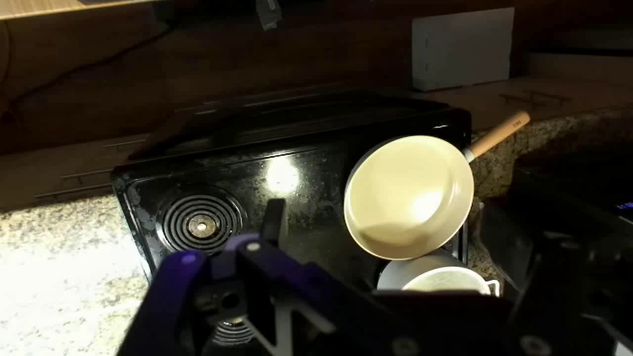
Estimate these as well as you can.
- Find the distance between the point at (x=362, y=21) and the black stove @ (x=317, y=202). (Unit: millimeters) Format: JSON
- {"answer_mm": 1099}
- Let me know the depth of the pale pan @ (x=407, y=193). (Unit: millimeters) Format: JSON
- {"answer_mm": 832}
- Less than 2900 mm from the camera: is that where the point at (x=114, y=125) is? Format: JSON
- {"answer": true}
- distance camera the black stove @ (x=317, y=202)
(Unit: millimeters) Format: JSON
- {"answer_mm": 809}
